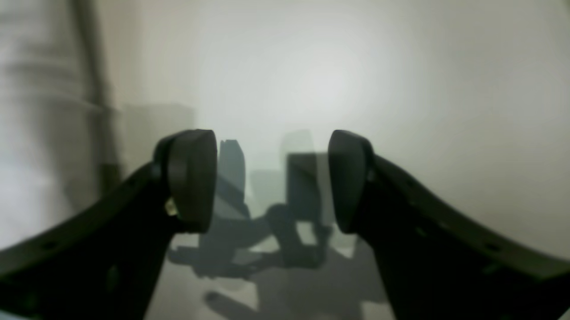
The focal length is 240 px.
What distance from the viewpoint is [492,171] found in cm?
11.8

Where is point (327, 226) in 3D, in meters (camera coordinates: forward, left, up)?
(0.138, -0.024, -0.038)

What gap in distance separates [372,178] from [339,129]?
0.184 feet

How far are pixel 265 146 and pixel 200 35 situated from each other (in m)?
0.072

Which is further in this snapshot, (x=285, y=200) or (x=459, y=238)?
(x=285, y=200)

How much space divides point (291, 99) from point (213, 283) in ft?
0.409

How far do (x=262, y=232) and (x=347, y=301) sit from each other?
6.4 centimetres

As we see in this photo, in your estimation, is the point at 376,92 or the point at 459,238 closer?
the point at 459,238

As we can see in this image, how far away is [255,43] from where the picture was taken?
5.15 inches

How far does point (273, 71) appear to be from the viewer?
13.1 centimetres

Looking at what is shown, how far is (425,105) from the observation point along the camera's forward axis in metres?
0.119

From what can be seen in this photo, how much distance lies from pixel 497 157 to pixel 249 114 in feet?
0.414

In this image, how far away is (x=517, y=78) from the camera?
11.0cm

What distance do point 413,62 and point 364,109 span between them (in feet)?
0.102

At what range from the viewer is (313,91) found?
128 millimetres

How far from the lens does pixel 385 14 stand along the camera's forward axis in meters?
0.117

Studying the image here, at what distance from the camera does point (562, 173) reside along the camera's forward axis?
0.112 meters

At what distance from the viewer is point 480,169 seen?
4.66 inches

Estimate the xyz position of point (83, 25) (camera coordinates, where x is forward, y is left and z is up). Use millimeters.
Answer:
(146, 122, 82)

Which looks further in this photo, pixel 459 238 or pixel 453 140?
pixel 453 140

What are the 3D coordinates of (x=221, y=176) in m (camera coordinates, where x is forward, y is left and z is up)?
(0.144, 0.038, -0.010)
